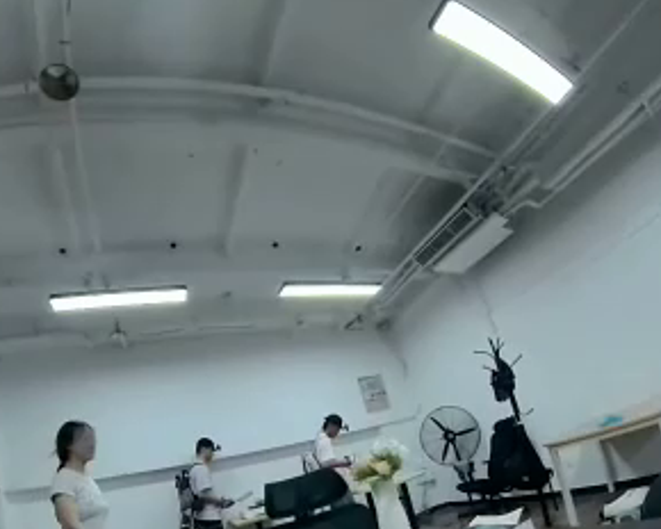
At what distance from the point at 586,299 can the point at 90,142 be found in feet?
13.447

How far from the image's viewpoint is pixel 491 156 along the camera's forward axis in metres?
3.283

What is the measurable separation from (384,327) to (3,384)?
5.012 meters

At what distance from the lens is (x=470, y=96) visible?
9.491 ft

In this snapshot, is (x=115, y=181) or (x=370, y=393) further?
(x=370, y=393)

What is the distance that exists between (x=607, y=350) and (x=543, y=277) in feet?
3.043

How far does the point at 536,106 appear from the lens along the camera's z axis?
306.3 centimetres

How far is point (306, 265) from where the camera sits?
371.7 centimetres

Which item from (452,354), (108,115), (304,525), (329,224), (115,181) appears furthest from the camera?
(452,354)

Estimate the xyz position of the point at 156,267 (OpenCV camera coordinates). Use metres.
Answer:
(-1.588, -0.032, 2.993)

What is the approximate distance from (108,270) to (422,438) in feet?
12.922

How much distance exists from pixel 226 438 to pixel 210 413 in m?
0.339

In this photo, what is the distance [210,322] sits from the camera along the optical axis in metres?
3.771

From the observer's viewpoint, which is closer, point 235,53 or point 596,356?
point 235,53

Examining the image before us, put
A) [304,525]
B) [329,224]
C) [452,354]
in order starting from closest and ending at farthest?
[304,525], [329,224], [452,354]

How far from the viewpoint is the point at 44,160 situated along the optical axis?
2.002m

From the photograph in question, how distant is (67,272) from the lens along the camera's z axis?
2.610 m

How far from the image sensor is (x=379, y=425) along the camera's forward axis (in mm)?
4145

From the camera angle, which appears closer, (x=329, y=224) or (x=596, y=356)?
(x=596, y=356)

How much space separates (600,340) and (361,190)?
2.525 metres

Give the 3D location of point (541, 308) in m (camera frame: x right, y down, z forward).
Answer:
(2.084, 0.334, 3.195)

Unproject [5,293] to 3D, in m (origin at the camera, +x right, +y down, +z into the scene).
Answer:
(-2.838, 0.045, 2.344)

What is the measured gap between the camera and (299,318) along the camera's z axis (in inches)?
167.94
